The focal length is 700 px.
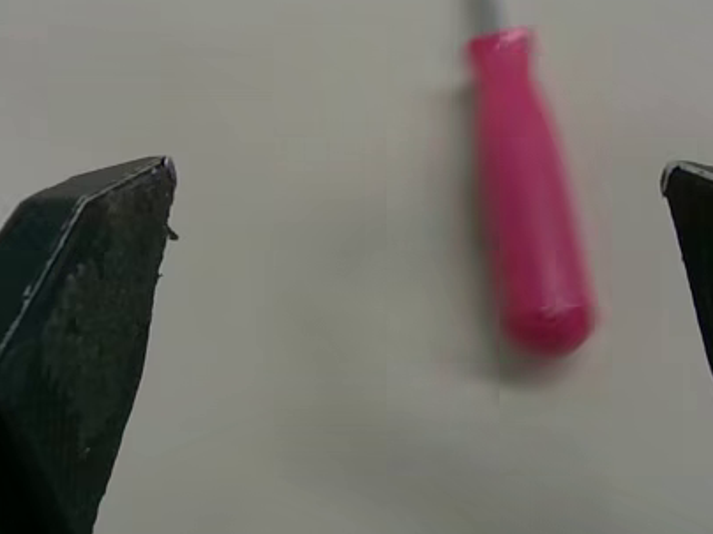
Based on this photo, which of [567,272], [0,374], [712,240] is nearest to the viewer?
[0,374]

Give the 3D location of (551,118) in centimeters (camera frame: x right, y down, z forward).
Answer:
(5.3, -4.0, 18.3)

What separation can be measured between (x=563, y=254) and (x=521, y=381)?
0.030 m

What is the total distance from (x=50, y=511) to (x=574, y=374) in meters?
0.113

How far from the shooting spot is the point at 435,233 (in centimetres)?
17.7

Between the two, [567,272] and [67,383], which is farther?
[567,272]

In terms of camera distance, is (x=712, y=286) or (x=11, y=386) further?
(x=712, y=286)

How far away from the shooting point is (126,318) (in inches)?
3.15

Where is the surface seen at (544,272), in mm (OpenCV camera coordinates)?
(41, 1, 148)

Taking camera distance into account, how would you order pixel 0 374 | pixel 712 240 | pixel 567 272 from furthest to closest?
pixel 567 272 > pixel 712 240 > pixel 0 374

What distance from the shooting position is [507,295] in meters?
0.157

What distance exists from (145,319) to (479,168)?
0.115m

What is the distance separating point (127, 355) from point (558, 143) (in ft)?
0.439

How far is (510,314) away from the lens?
0.154 m

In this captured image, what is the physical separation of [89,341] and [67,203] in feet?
0.046

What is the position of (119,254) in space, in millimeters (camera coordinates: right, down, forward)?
(-27, -1, 78)

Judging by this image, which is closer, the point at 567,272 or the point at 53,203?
the point at 53,203

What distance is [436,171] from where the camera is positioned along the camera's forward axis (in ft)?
0.606

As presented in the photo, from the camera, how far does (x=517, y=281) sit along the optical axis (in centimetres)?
15.3

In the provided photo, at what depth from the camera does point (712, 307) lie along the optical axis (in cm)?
8.5

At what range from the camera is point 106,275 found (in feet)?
0.244

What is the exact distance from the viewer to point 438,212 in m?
0.179
